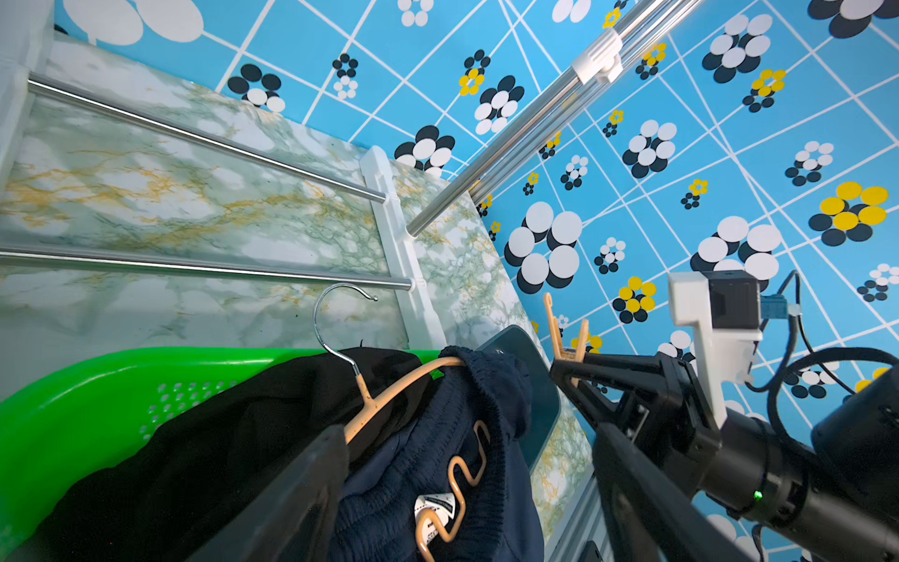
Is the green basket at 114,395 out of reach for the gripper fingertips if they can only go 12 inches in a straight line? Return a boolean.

False

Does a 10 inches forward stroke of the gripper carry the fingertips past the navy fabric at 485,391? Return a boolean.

True

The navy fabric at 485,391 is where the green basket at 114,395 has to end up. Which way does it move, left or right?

Right.

